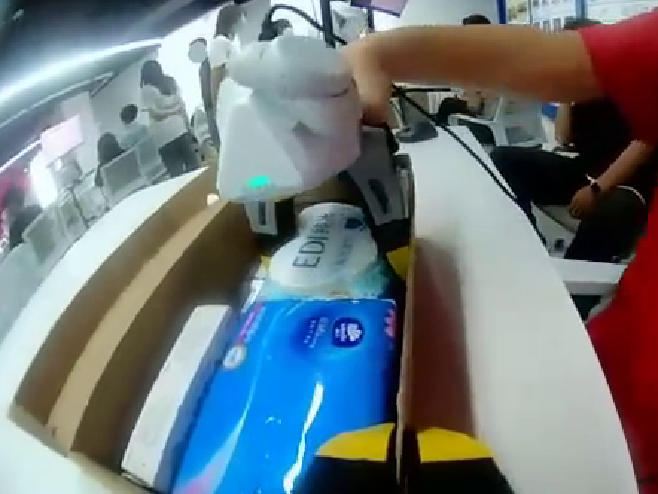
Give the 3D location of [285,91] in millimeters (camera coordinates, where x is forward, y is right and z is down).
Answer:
(105, -18, -57)

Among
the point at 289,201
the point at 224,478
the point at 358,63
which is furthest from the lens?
the point at 289,201

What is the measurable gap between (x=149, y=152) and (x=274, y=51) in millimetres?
3121

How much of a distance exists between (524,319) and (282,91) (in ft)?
0.70

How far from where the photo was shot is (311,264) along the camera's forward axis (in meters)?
0.21

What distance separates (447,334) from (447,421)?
68 mm

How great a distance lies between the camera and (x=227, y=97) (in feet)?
0.44

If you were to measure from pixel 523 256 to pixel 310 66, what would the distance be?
0.25 metres

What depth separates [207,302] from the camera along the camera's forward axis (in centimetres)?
21.8

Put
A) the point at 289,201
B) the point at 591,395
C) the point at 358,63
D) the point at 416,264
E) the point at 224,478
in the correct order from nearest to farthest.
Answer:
the point at 224,478 < the point at 591,395 < the point at 358,63 < the point at 289,201 < the point at 416,264

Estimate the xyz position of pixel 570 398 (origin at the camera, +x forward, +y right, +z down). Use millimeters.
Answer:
(131, 143, 89)

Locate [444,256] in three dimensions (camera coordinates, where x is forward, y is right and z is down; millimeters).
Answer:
(275, 105, 8)

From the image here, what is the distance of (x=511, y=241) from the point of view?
0.888 ft

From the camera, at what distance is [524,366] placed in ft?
0.53

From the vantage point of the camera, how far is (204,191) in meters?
0.37

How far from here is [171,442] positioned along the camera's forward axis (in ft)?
0.38

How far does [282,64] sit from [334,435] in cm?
14.0

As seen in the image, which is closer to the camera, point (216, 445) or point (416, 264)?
point (216, 445)

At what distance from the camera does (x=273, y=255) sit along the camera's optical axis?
0.24 meters

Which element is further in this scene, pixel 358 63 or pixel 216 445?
pixel 358 63

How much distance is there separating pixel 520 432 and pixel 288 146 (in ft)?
0.61

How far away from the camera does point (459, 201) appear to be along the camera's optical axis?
35.9 cm

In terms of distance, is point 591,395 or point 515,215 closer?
point 591,395
